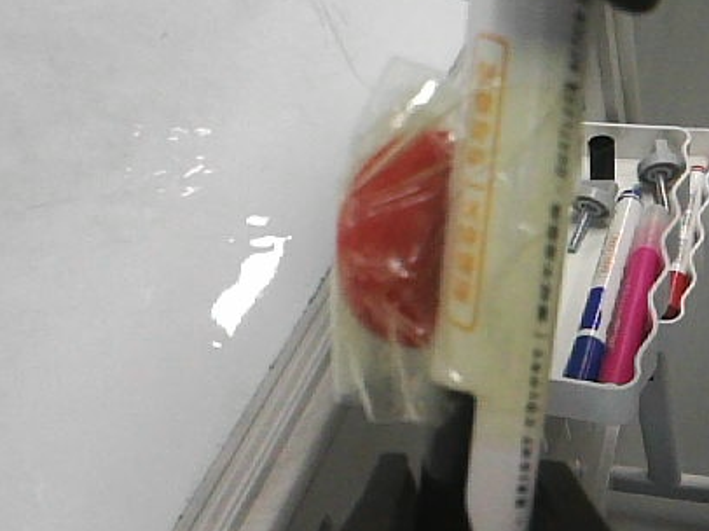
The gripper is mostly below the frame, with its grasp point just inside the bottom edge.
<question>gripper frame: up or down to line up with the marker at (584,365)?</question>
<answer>In the gripper frame, the vertical direction toward the marker at (584,365) is down.</answer>
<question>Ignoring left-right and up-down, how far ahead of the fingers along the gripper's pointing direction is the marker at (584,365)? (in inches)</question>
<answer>Around 10.3 inches to go.</answer>
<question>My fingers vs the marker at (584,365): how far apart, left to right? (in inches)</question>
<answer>2.2 inches right to line up with the marker at (584,365).</answer>
